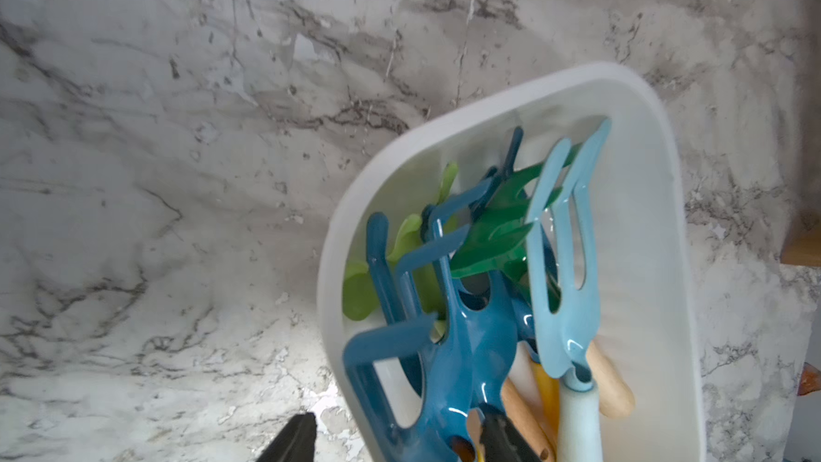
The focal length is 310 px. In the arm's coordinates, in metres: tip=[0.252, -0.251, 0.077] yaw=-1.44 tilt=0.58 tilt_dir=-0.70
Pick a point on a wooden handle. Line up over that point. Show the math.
Wooden handle: at (617, 396)
Where the gripper would land: (339, 352)
Gap right in the picture ~ 0.155 m
Gap up in the picture ~ -0.036 m
Picture right, in the arm's axes = (cos(yaw), sin(yaw)) = (cos(-1.44), sin(-1.44)) = (0.130, -0.991)
Picture up, in the arm's axes = (-sin(yaw), cos(yaw)) = (0.991, 0.130)
Move = gap right * picture right + gap up * picture up = 0.155 * (0.130, -0.991) + (-0.036) * (0.991, 0.130) = (-0.016, -0.158) m
Goal = tip + move = (0.252, -0.251) + (-0.016, -0.158) = (0.236, -0.409) m
Distance to move = sqrt((-0.016)**2 + (-0.158)**2) = 0.159 m
Already lined up (within 0.02 m)? 0.159 >= 0.02, so no
